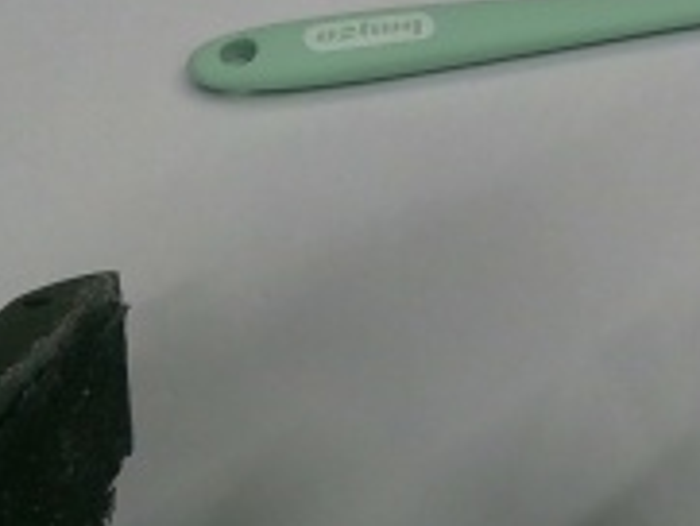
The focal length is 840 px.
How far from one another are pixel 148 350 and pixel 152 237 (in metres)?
0.023

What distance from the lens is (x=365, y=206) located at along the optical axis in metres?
0.158

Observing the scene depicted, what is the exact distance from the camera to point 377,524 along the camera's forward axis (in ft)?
0.420

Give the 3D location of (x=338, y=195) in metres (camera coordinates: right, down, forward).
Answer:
(-0.002, -0.013, 0.160)

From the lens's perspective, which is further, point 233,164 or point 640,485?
point 233,164

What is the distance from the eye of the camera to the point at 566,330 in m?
0.144

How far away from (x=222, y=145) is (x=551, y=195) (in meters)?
0.064

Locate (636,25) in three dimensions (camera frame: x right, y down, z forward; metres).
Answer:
(0.060, -0.050, 0.174)

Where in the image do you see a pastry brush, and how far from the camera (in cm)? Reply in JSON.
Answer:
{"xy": [643, 5], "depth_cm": 17.4}

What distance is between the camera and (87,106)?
17.2cm

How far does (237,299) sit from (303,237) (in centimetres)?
1.7

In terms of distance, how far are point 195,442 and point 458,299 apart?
5.1cm

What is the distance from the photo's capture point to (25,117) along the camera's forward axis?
0.171 metres

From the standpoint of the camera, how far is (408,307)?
0.147 metres

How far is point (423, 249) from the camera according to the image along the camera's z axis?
15.3 cm

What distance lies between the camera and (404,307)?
0.147 meters

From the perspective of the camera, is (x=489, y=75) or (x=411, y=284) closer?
(x=411, y=284)
